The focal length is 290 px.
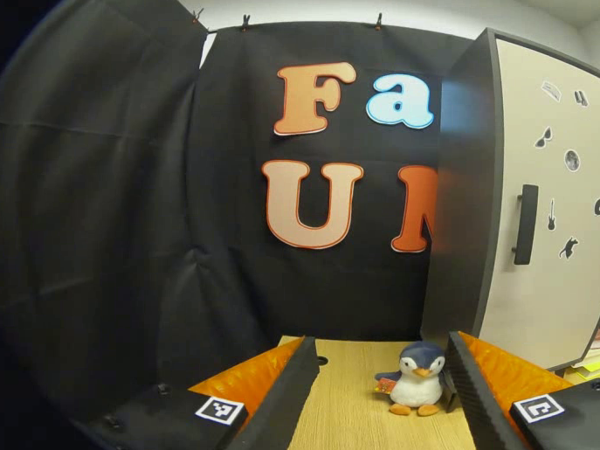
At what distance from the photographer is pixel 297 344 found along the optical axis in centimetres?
14.8

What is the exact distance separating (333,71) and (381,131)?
12.69 inches

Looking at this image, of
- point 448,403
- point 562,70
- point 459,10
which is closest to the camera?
point 562,70

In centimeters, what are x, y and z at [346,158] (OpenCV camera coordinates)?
(14.4, -24.4, 87.3)

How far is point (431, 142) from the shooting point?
80.9 centimetres

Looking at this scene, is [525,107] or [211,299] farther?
[211,299]

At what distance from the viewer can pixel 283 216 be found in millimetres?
936

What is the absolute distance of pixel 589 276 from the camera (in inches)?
12.50

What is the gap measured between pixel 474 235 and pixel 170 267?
2.860ft

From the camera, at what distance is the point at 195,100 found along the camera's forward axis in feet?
2.96

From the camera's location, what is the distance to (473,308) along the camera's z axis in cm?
39.9

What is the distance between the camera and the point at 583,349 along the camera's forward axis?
0.33 m

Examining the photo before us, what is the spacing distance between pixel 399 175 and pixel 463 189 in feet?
1.16

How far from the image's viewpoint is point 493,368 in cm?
8.6

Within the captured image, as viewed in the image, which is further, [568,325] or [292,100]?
[292,100]

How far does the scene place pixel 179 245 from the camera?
0.89m

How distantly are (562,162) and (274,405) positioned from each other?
1.784ft

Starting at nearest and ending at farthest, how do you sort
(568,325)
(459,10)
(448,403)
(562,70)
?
(562,70) < (568,325) < (448,403) < (459,10)

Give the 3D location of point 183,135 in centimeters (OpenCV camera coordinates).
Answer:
(-43.2, -34.2, 88.8)

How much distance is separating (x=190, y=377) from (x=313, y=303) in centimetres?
58.6

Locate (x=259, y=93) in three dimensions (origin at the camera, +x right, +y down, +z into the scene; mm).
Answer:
(-176, -526, 912)

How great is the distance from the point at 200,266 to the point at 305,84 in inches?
31.68

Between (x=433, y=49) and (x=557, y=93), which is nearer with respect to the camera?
(x=557, y=93)
